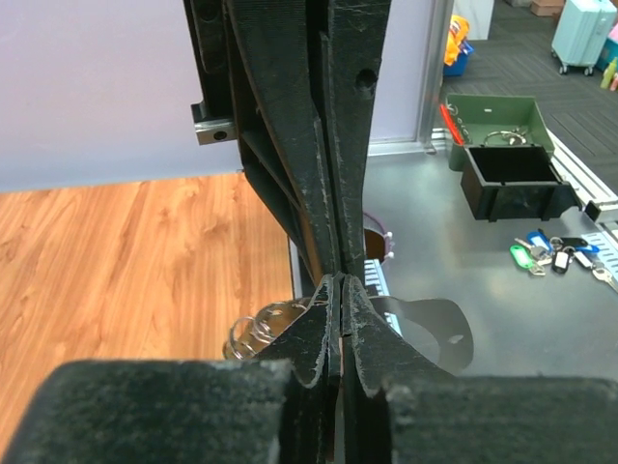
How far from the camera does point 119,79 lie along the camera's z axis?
74.7 centimetres

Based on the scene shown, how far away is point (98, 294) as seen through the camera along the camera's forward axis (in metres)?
0.608

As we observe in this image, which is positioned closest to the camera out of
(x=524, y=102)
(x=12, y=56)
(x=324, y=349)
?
(x=324, y=349)

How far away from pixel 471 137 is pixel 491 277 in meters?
0.387

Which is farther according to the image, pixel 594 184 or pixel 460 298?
pixel 594 184

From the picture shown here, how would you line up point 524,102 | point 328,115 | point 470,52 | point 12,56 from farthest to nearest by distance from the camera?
point 470,52 > point 524,102 > point 12,56 > point 328,115

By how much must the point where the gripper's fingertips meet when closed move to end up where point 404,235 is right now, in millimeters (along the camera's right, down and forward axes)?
(142, -13, 513)

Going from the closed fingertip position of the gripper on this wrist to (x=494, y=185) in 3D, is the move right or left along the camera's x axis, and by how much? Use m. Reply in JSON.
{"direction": "right", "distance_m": 0.275}

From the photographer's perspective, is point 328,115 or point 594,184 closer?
point 328,115

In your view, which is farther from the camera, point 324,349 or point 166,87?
point 166,87

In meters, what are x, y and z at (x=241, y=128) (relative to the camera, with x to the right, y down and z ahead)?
(-0.026, -0.041, 0.170)

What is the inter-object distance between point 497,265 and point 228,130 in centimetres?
53.3

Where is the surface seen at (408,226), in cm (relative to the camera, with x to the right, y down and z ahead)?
(16.6, -0.9, 67.7)

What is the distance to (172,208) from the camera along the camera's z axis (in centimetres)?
74.1

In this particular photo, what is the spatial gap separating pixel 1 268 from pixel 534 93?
126.88 inches

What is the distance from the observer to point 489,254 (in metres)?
0.620

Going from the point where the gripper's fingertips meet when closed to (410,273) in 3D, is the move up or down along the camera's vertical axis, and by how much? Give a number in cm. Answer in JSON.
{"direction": "down", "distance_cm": 4.1}

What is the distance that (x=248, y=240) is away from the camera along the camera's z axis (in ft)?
2.213

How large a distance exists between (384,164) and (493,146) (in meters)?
0.206

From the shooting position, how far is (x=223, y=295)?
59.4 cm

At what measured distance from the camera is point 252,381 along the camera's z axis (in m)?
0.034

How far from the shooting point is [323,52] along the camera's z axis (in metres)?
0.129

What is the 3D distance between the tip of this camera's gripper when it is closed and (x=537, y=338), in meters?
0.472

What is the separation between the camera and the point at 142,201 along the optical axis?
0.760m

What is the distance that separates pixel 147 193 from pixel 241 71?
2.246 ft

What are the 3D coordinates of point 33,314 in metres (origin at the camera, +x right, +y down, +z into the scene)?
(-0.368, 0.111, 0.587)

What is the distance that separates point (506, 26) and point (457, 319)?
4.408 m
